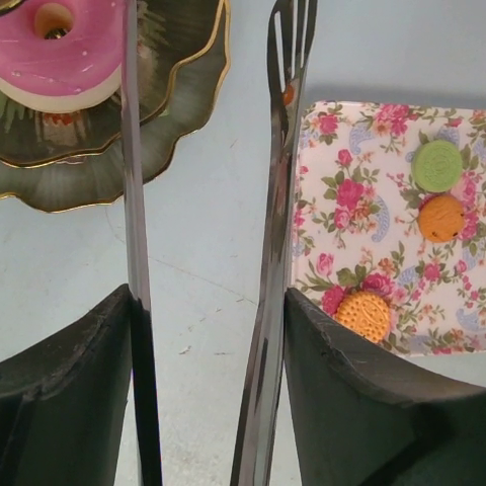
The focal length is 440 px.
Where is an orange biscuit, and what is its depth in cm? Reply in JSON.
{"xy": [361, 315], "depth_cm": 37.3}
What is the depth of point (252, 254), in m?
0.36
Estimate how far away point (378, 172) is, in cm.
37.1
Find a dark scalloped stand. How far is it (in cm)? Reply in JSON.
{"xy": [89, 171], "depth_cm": 30.5}
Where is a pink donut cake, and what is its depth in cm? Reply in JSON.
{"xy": [51, 47], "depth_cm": 17.9}
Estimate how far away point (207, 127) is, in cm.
34.4
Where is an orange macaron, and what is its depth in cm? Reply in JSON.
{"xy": [441, 217], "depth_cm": 37.9}
